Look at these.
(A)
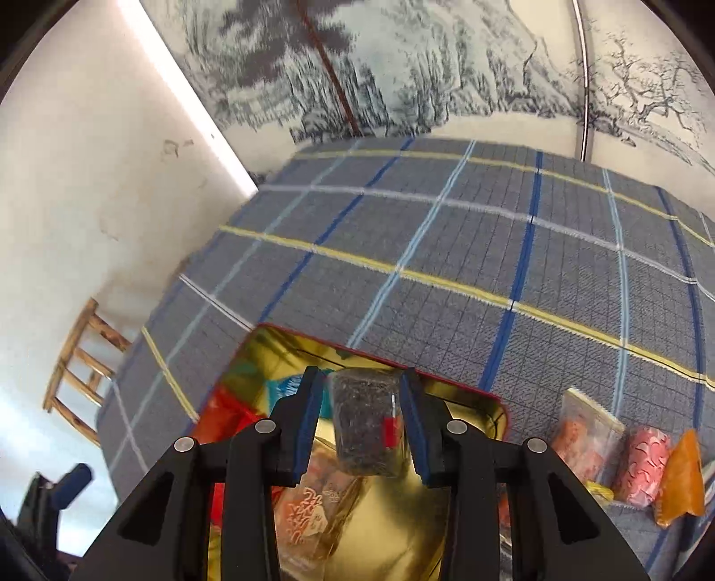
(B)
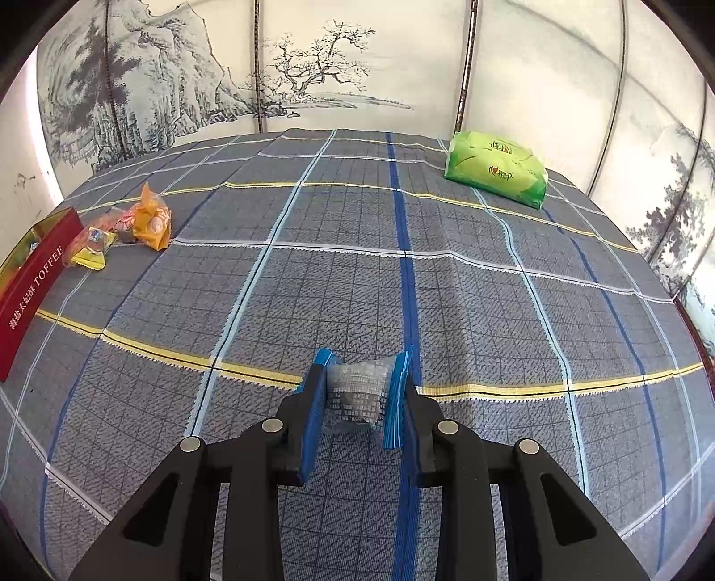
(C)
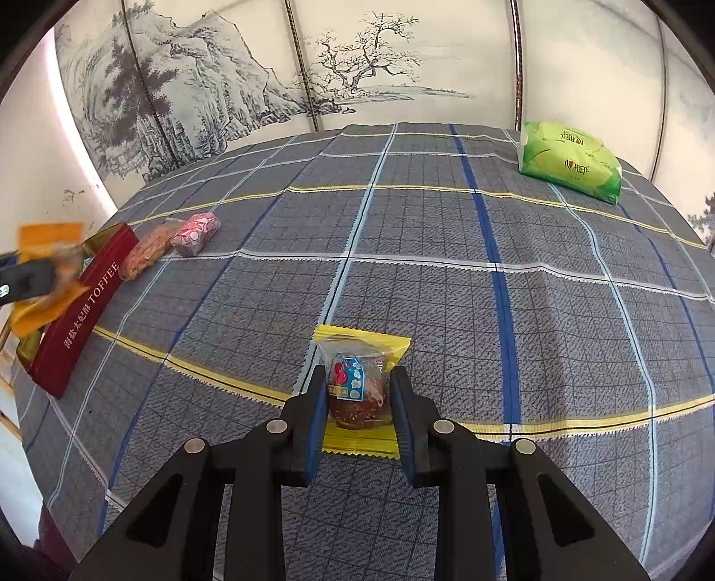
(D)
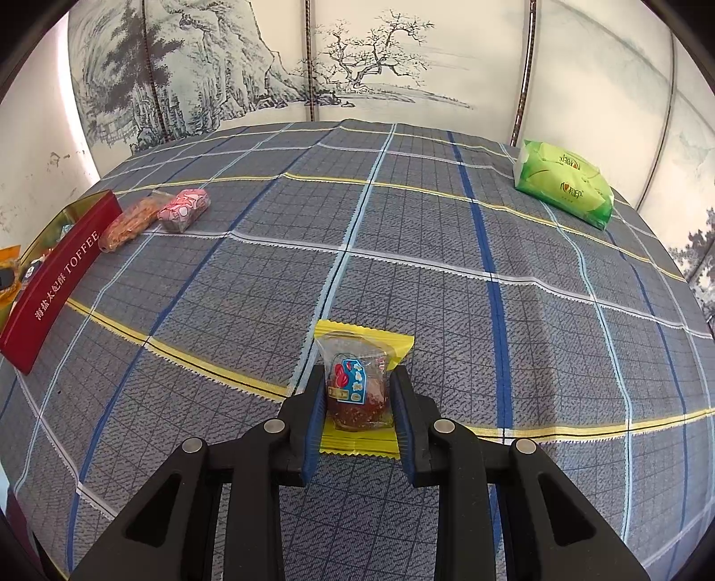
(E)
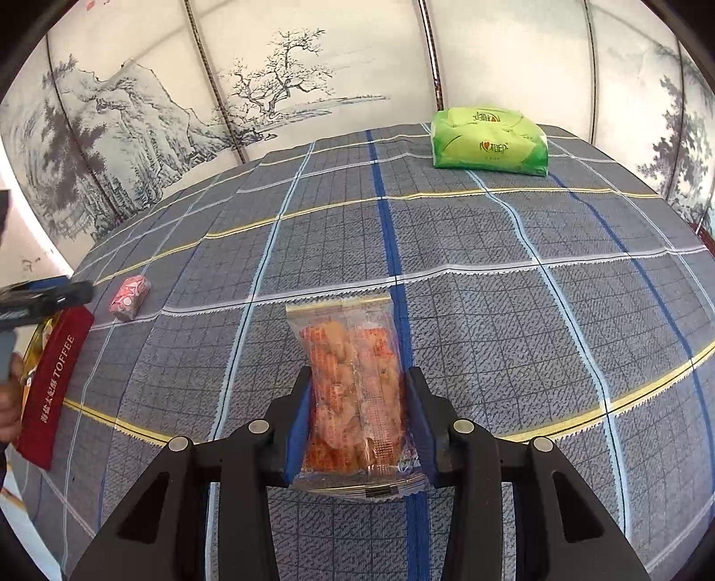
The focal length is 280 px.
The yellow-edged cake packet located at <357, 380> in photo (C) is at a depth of 106 mm.
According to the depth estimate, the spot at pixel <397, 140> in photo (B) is 434 mm from the camera.
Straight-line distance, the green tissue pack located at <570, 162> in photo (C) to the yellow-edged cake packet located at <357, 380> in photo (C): 317 mm.
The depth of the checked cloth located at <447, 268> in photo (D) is 180 mm.
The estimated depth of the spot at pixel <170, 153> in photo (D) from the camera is 428 mm.
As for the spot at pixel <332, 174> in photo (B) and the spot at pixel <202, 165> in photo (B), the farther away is the spot at pixel <202, 165> in photo (B).
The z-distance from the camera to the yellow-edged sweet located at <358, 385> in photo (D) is 105 mm.
